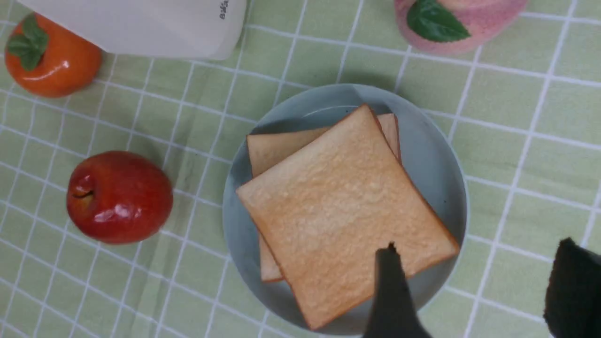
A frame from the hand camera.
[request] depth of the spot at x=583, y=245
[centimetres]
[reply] Approximately 26.9 centimetres.
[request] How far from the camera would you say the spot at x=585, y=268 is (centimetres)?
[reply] Approximately 9.4 centimetres.
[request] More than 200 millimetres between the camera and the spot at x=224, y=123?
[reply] Yes.
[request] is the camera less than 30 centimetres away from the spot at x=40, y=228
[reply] No.
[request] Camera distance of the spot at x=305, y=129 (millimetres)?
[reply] Approximately 343 millimetres.
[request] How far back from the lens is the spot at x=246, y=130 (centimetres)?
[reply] Approximately 37.0 centimetres.
